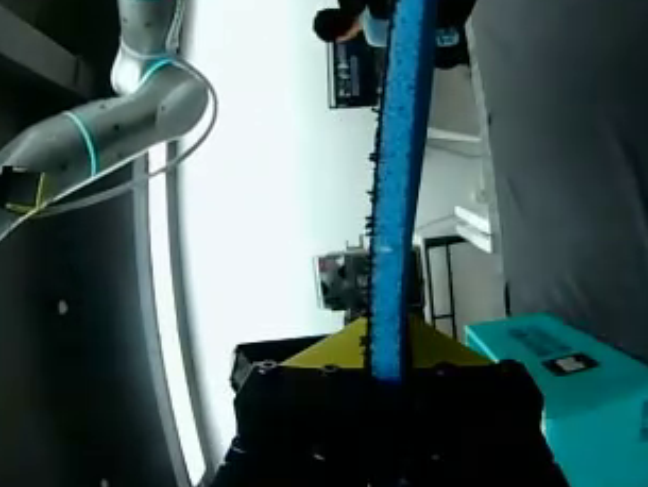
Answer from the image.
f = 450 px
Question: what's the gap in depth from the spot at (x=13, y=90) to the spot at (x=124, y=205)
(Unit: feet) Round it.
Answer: 2 feet.

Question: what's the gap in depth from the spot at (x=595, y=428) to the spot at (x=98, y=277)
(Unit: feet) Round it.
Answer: 9 feet.

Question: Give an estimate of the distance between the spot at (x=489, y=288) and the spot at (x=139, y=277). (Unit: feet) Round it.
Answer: 8 feet.

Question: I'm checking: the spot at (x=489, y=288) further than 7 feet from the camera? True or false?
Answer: True.

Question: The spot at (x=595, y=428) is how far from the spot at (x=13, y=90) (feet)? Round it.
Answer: 11 feet.

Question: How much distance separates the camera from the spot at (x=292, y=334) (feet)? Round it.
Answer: 11 feet.

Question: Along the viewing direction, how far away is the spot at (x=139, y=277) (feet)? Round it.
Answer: 10 feet.

